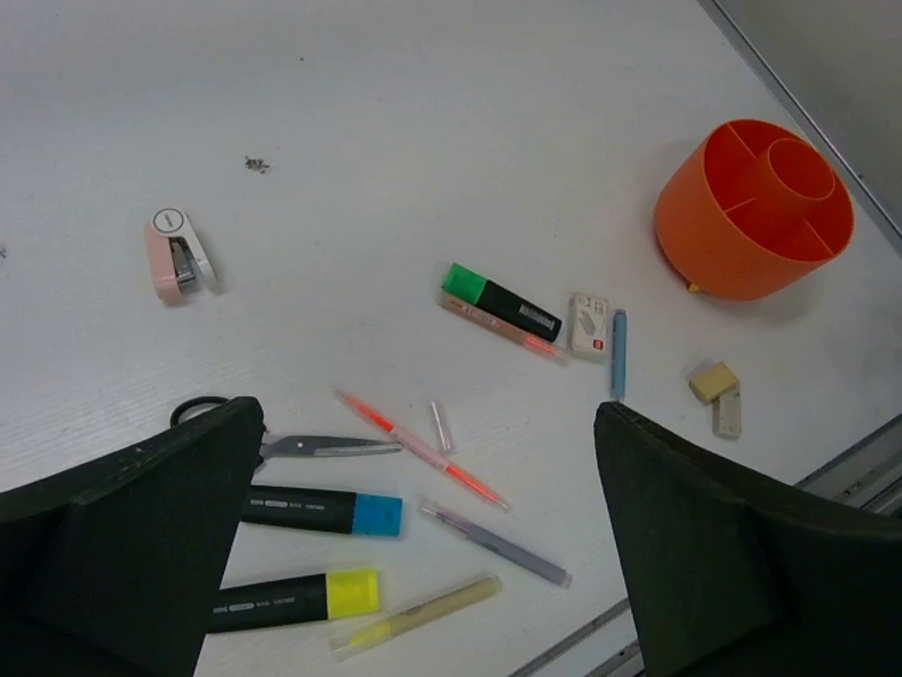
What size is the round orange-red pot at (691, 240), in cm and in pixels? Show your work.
True span ≈ 14.3 cm
Edges: (704, 139), (792, 282)
Span in the image = √((792 - 704)² + (282 - 139)²) = 168 px
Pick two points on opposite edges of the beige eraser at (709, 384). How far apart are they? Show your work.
True span ≈ 3.6 cm
Edges: (696, 394), (731, 370)
Span in the image = √((731 - 696)² + (394 - 370)²) = 42 px
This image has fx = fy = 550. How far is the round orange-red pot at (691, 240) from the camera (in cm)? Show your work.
Distance from the camera = focal length · true span / span in the image = 550 · 14.3 / 168 = 46.8 cm
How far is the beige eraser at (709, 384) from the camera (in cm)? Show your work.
Distance from the camera = focal length · true span / span in the image = 550 · 3.6 / 42 = 47.1 cm
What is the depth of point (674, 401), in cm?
47.0
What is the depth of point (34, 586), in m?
0.068
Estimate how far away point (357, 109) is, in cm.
51.1
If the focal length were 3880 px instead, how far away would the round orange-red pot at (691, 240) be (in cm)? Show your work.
Distance from the camera = focal length · true span / span in the image = 3880 · 14.3 / 168 = 330.3 cm
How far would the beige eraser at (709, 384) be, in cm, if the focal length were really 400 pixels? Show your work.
Distance from the camera = focal length · true span / span in the image = 400 · 3.6 / 42 = 34.3 cm
